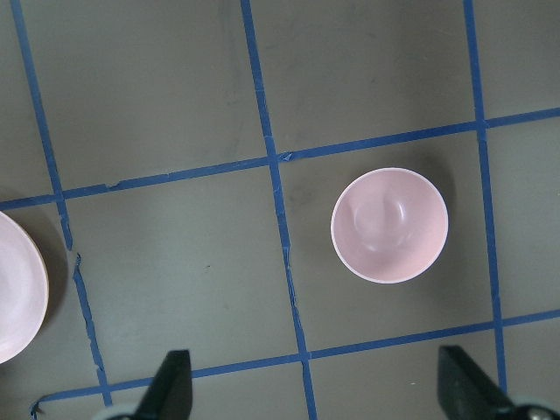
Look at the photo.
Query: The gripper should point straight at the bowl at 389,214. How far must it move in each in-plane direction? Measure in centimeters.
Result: About 10.8 cm right and 2.2 cm up.
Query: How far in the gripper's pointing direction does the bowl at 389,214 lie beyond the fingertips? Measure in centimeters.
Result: 30.6 cm.
